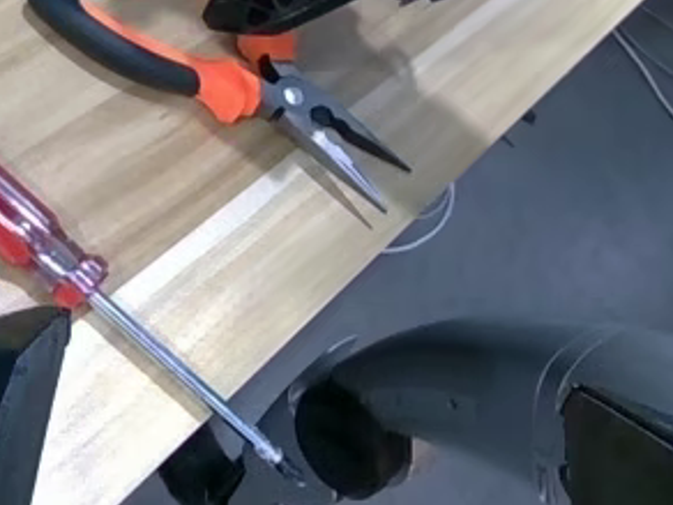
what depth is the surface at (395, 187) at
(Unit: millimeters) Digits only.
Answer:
388
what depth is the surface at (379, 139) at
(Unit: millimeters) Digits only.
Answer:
395
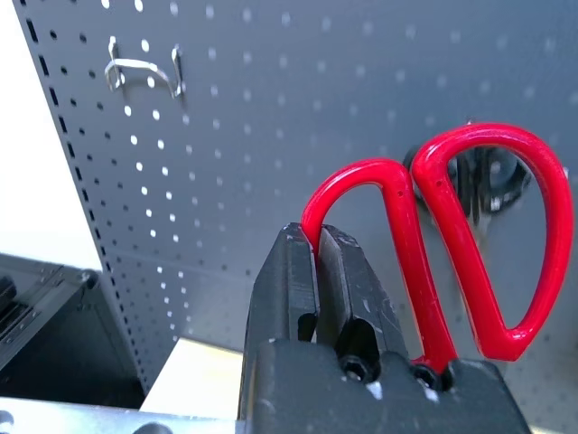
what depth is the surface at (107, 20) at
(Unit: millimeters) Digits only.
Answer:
217
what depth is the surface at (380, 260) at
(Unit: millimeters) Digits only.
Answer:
281
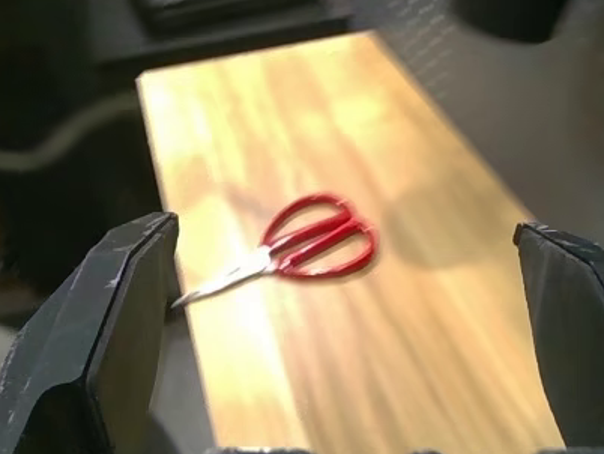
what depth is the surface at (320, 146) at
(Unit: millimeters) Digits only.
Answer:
583
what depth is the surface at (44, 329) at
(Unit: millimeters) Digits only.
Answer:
87
